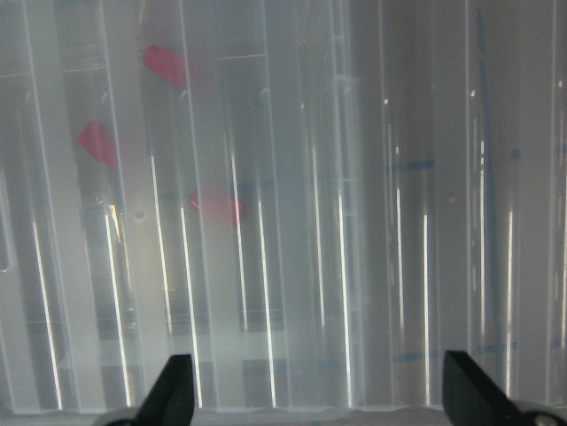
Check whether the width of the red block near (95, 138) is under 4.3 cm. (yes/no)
yes
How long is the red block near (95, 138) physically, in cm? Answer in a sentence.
The actual length of the red block near (95, 138) is close to 3.6 cm.
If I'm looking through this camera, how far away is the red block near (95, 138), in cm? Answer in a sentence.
The distance between the lens and the red block near (95, 138) is 32.7 cm.
